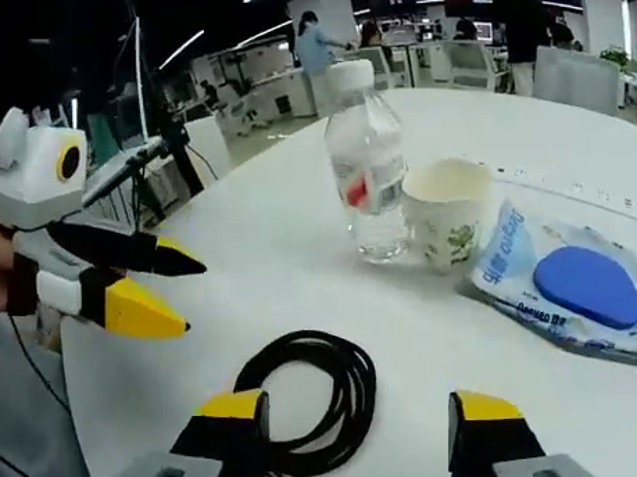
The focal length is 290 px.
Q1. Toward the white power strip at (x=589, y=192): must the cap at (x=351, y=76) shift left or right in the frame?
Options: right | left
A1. right

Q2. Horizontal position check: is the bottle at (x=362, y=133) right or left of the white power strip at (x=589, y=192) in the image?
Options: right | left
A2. left

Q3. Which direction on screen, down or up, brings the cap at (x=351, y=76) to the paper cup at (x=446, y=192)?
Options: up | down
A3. down

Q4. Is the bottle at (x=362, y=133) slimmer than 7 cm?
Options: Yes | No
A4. Yes

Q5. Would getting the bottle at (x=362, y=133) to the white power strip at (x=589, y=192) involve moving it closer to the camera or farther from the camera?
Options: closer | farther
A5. farther

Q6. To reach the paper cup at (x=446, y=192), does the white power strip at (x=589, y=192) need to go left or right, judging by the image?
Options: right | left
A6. left

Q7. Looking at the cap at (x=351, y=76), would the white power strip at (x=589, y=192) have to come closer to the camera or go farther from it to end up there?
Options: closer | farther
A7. closer

